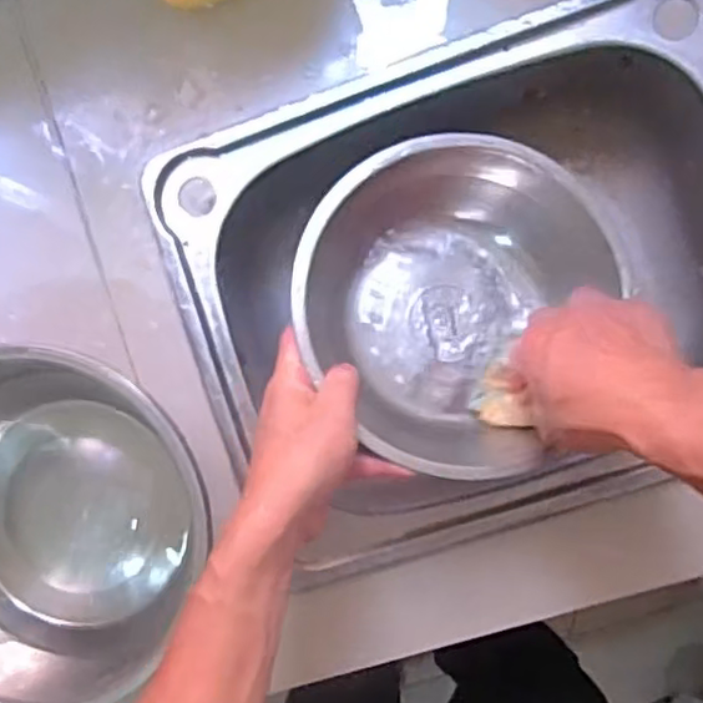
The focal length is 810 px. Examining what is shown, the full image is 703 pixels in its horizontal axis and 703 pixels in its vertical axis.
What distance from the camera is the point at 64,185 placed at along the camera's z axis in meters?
0.668

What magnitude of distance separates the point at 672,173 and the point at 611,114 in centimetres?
7.6

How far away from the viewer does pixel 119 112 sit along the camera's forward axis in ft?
2.202

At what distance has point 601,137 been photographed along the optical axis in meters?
0.751

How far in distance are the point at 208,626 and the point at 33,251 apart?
0.379 meters

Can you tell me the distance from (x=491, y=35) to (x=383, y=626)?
1.522ft

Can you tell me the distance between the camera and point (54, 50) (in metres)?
0.673

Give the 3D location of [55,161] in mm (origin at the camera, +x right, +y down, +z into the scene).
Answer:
(-241, -150, 669)

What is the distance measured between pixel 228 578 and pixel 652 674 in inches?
49.71

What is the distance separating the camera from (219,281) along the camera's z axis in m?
0.664

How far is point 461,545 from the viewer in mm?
619

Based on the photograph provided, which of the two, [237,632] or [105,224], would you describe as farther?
[105,224]

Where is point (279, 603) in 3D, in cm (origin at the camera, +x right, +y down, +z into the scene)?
(-4.2, 14.7, 45.3)

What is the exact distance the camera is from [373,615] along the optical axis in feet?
2.040

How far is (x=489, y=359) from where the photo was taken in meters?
0.611

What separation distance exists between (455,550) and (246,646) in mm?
233

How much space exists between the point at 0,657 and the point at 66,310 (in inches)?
10.97

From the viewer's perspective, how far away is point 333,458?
0.481 meters

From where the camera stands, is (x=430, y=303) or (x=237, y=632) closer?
(x=237, y=632)

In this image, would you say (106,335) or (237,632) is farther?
(106,335)

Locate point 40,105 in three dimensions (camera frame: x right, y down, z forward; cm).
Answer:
(-25.3, -19.5, 67.2)
